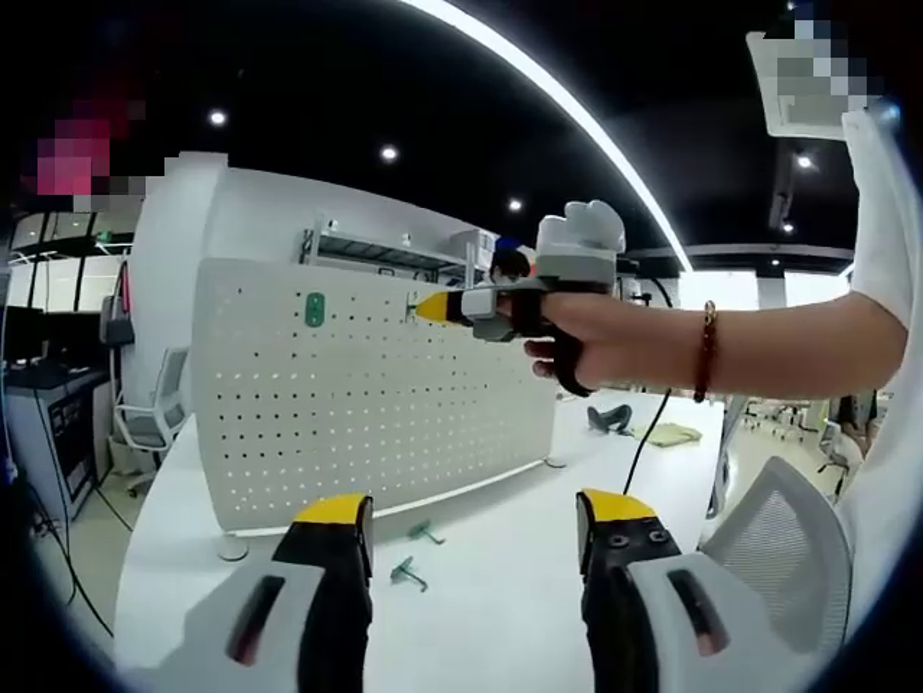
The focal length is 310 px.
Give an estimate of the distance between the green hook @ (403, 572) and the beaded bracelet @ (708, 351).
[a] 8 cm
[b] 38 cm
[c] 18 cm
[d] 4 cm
b
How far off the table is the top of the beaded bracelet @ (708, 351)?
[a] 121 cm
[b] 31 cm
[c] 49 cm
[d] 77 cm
b
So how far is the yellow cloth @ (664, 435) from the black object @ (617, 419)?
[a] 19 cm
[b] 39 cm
a
